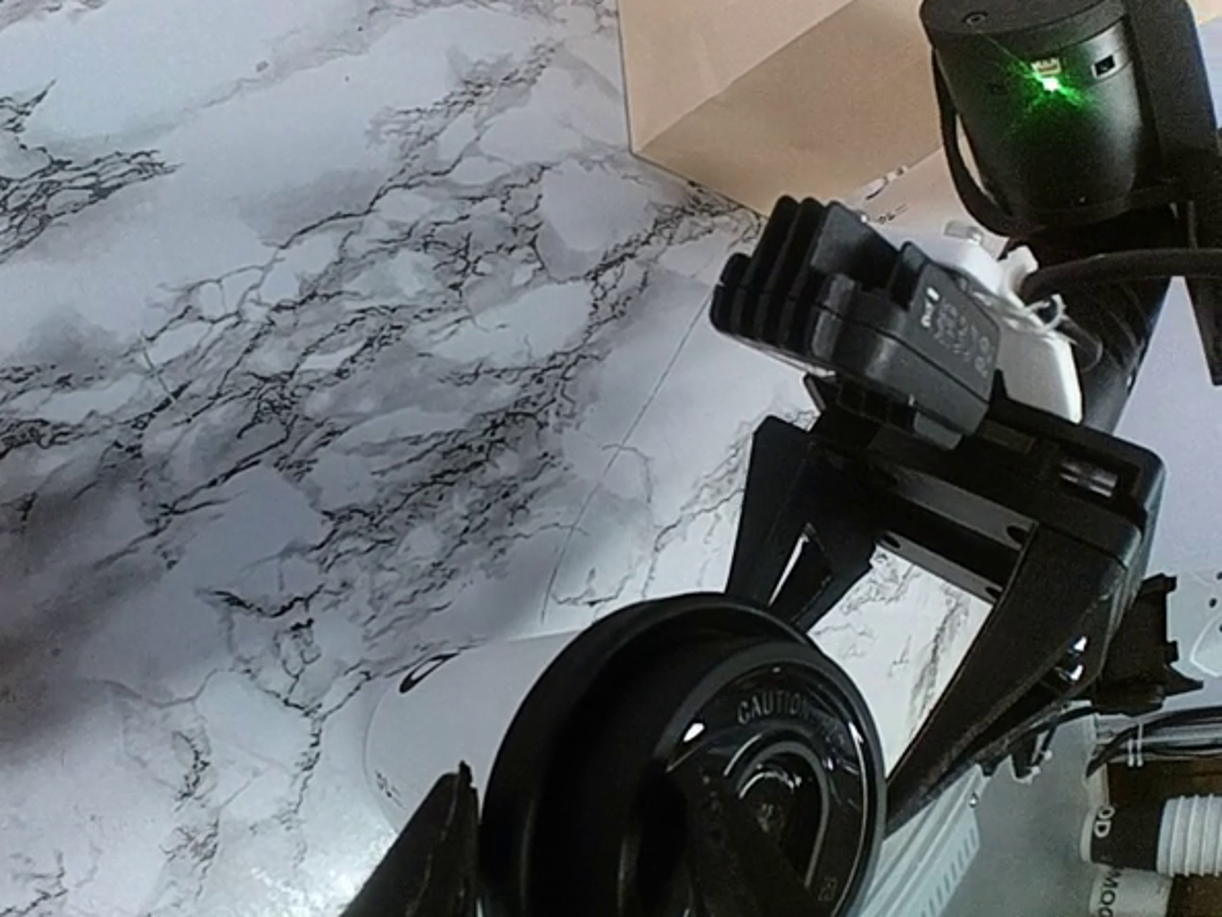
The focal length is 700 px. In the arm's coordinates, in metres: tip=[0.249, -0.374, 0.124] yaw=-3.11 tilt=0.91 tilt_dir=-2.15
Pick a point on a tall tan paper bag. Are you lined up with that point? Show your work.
Tall tan paper bag: pixel (775, 48)
Spot straight below the gripper: (582, 804)
Offset right in the picture ~ 0.117 m
Offset up in the picture ~ 0.240 m
Picture right, in the arm's axes = (cos(yaw), sin(yaw)) = (cos(-3.11), sin(-3.11)) = (-1.000, -0.032)
Picture up, in the arm's axes = (-sin(yaw), cos(yaw)) = (0.032, -1.000)
Move = offset right * picture right + offset up * picture up = 0.117 * (-1.000, -0.032) + 0.240 * (0.032, -1.000) = (-0.109, -0.244) m
Target = tip + move = (0.249, -0.374) + (-0.109, -0.244) = (0.140, -0.618) m
Distance to move = sqrt((-0.109)**2 + (-0.244)**2) = 0.267 m
Lined up (within 0.02 m)? 0.267 >= 0.02, so no
